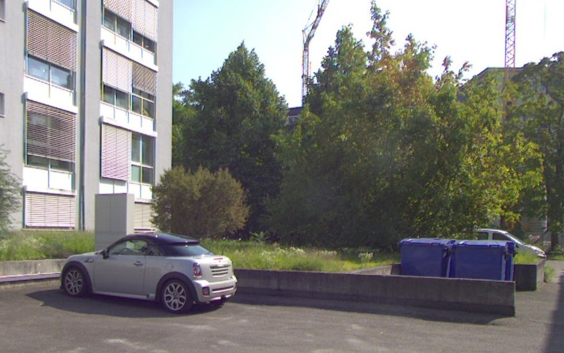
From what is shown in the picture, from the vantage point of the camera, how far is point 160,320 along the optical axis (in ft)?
29.9

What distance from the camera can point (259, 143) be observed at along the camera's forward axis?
36949mm

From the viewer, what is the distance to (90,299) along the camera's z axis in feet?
35.1

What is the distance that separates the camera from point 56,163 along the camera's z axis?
21084mm

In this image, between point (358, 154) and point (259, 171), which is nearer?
point (358, 154)

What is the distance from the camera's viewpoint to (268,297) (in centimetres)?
1151

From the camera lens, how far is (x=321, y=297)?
38.0ft

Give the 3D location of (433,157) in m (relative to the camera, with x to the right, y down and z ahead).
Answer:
(5.21, -0.60, 21.11)

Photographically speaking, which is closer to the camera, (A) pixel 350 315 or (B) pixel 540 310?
(A) pixel 350 315

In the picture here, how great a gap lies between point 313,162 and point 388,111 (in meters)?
2.96

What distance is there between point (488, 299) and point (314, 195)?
10269 mm

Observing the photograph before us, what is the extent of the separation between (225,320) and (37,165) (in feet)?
44.5

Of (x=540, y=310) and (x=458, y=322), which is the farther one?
(x=540, y=310)

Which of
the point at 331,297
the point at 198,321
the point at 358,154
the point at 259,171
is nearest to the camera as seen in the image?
the point at 198,321

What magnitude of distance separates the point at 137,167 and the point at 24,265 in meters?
14.4

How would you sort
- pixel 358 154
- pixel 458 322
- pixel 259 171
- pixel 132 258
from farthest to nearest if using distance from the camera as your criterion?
pixel 259 171, pixel 358 154, pixel 132 258, pixel 458 322

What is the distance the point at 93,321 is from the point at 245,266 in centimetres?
433

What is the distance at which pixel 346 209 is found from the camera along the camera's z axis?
2011 cm

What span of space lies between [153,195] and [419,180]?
13.2 metres

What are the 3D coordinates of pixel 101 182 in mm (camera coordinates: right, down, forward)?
(-7514, 200, 23534)

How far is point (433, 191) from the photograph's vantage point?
20383 millimetres

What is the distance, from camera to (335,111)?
21.3 meters

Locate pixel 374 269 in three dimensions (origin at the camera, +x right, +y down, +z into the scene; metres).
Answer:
(2.07, 2.05, 13.34)
